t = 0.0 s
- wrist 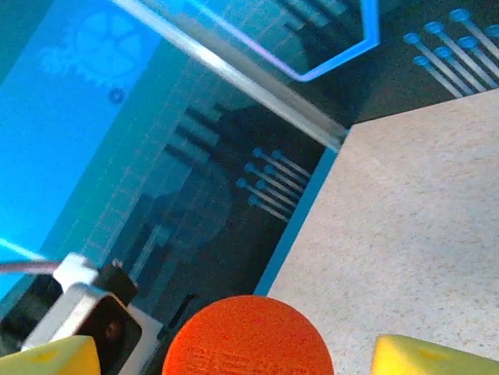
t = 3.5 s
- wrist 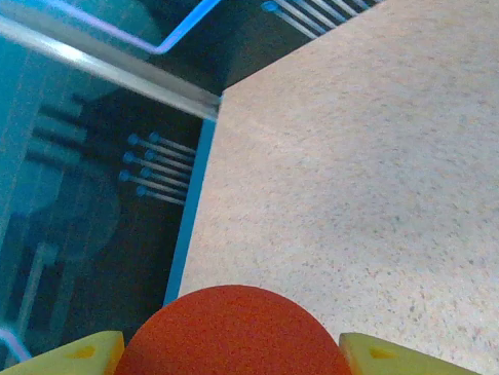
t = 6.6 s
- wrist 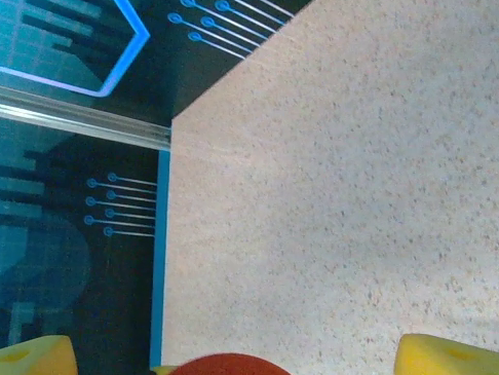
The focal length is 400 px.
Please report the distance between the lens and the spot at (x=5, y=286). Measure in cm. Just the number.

64.4

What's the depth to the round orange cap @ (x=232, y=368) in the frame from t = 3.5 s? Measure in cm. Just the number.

7.8

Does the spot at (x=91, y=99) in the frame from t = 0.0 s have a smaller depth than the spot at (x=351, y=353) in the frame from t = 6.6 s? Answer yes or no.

no

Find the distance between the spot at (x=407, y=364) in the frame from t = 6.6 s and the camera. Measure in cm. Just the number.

8.9

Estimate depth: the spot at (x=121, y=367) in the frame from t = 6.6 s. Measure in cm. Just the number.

72.1

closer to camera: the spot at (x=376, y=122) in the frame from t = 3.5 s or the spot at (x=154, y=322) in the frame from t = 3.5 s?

spot at (x=154, y=322) in the frame from t = 3.5 s

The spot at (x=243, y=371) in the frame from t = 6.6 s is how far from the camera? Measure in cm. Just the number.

9.7

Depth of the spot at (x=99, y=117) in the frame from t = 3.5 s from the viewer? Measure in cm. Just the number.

74.1

